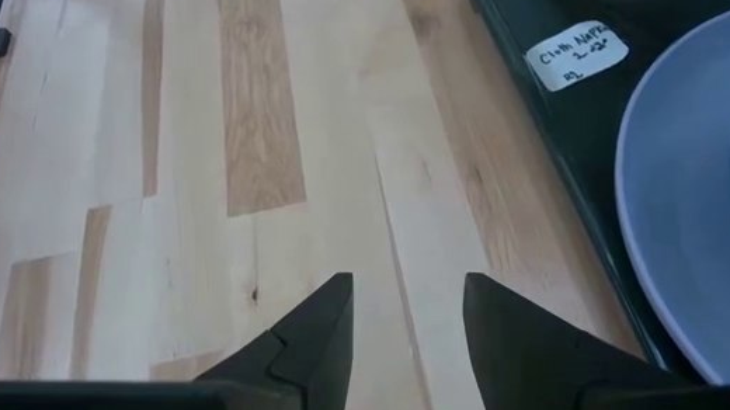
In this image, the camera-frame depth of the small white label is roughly 268 millimeters.
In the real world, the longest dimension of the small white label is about 54 millimeters.
